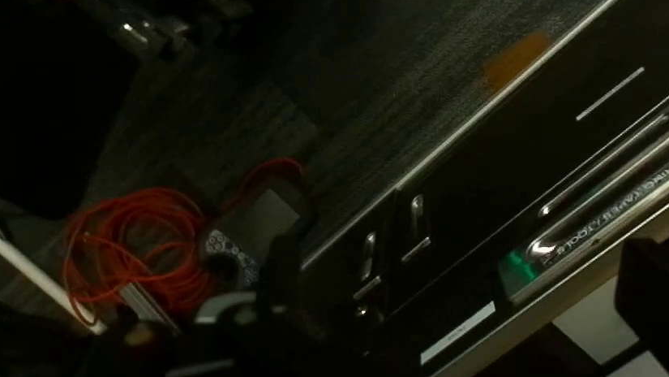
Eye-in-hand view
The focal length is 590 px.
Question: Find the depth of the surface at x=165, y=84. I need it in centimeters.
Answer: around 119.8 centimetres

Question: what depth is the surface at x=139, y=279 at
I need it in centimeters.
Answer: around 135.7 centimetres

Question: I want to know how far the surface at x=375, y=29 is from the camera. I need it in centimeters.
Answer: around 109.9 centimetres

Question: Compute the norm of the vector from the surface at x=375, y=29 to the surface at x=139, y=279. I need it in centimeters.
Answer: around 76.1 centimetres

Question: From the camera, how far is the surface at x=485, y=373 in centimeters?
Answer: around 44.0 centimetres

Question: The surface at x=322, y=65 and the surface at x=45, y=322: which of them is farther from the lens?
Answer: the surface at x=45, y=322

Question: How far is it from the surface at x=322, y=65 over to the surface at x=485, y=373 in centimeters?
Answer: around 80.2 centimetres

